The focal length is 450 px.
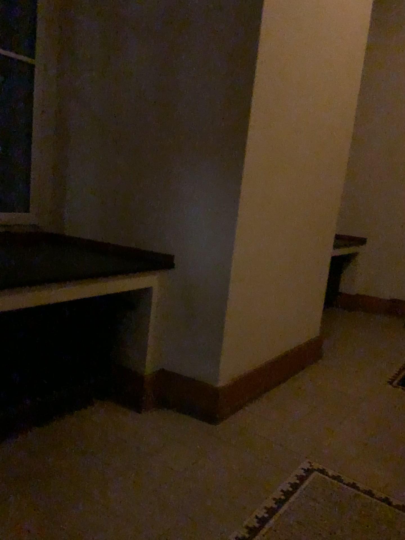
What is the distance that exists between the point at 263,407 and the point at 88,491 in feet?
4.29

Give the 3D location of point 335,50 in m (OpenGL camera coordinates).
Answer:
(0.96, 1.53, -3.21)

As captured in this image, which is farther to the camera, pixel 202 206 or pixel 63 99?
pixel 63 99

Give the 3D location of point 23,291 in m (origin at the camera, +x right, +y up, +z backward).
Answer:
(-0.79, -0.12, -1.97)

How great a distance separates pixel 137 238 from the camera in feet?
9.29

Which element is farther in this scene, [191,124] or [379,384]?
[379,384]

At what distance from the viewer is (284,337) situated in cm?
342

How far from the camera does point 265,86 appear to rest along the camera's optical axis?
2.55 m

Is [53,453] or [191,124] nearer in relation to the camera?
[53,453]

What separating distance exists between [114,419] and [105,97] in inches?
77.3

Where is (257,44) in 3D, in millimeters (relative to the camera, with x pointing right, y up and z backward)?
(296, 1169, -2385)

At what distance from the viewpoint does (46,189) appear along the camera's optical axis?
3.08m

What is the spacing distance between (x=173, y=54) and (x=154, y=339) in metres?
1.68

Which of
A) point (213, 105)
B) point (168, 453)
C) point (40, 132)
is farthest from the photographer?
point (40, 132)

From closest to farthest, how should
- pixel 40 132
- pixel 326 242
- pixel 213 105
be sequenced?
pixel 213 105 < pixel 40 132 < pixel 326 242

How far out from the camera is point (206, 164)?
2.56m

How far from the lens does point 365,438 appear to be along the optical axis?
105 inches

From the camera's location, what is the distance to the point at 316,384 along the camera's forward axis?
338 cm

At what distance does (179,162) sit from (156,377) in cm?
132

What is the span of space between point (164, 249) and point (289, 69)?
1319 millimetres

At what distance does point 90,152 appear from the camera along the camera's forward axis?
2920 mm

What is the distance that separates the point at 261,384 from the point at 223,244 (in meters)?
1.14

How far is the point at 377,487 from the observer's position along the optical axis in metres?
2.21
